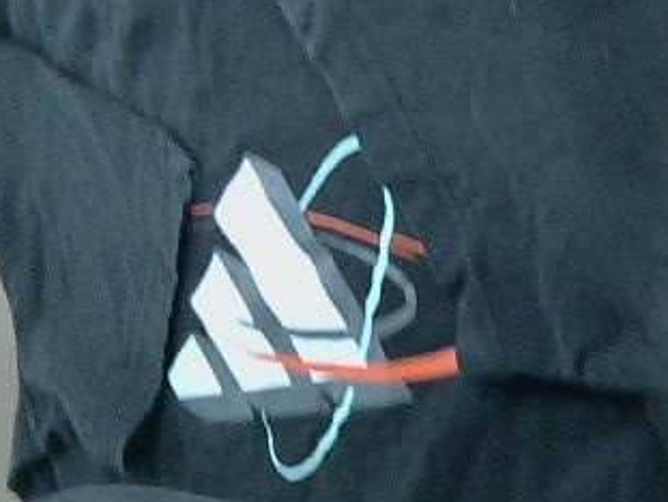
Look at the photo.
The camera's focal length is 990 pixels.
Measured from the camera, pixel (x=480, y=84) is 13.7 inches away.
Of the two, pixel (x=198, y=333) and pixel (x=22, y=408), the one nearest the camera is pixel (x=198, y=333).
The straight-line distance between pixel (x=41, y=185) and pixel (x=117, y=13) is 4.6 inches.
